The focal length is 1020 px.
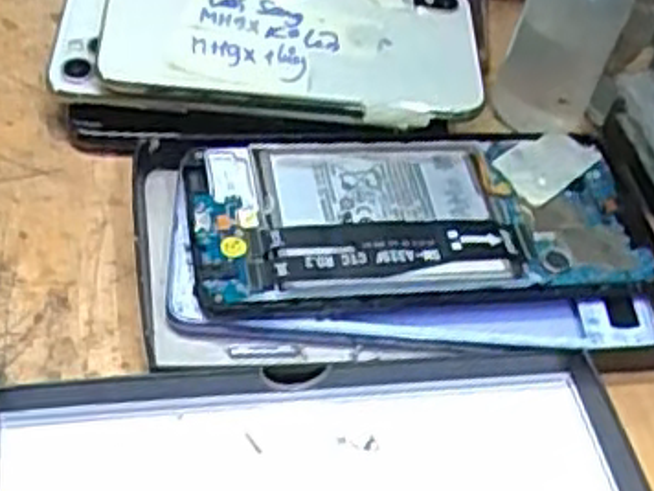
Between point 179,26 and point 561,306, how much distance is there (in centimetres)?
16.4

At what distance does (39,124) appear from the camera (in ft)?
1.21

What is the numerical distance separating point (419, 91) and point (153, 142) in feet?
0.32

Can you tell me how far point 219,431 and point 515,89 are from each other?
18.3cm

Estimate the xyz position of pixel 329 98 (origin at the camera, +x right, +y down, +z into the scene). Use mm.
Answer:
(1, -52, 361)

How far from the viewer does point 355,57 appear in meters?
0.37

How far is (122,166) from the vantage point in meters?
0.36

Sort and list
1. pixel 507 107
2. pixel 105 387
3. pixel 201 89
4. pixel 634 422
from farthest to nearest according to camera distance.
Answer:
pixel 507 107
pixel 201 89
pixel 634 422
pixel 105 387

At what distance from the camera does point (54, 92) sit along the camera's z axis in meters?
0.36

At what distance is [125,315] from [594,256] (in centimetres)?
15.3

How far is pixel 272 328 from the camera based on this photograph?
31.5cm

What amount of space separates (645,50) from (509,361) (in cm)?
13.5

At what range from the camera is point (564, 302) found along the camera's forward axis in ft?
1.10

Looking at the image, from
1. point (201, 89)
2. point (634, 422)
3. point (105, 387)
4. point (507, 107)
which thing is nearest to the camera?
point (105, 387)

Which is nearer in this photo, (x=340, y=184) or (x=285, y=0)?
(x=340, y=184)

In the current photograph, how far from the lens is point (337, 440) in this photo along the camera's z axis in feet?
0.98

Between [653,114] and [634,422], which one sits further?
[653,114]

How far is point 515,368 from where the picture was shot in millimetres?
319

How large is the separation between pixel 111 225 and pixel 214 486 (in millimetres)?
102

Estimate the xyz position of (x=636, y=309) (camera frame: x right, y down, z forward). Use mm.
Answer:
(100, 21, 339)

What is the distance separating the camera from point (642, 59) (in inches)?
14.84

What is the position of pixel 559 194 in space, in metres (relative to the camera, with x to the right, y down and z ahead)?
(0.080, -0.018, 0.356)

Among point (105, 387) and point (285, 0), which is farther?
point (285, 0)
